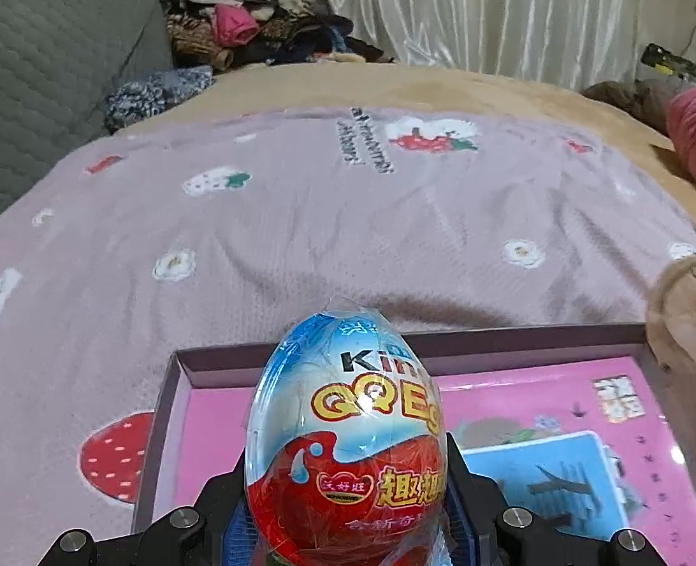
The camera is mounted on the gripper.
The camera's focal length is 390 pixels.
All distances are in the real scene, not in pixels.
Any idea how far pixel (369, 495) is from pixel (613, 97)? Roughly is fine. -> About 166 centimetres.
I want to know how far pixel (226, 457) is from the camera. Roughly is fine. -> About 17 centimetres.
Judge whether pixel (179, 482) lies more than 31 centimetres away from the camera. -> No.
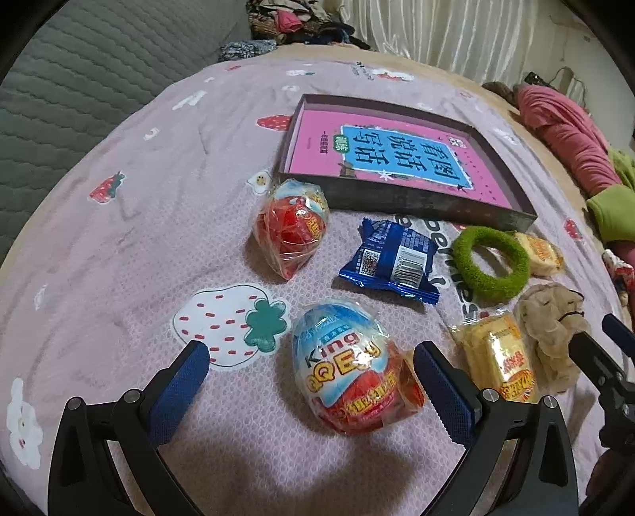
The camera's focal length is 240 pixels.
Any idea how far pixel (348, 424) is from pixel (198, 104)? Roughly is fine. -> About 52 centimetres.
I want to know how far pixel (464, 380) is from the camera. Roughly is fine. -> About 7 centimetres.
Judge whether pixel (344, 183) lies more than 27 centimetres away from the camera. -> No.
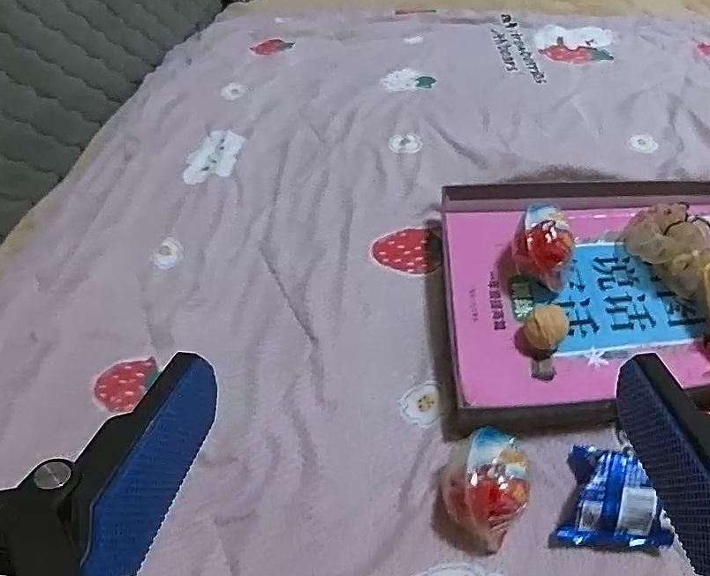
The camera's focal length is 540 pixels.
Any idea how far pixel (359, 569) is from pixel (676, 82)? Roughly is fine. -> About 72 centimetres.
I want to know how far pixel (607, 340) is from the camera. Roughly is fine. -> About 38 centimetres.
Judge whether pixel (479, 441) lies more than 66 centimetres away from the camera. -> No.
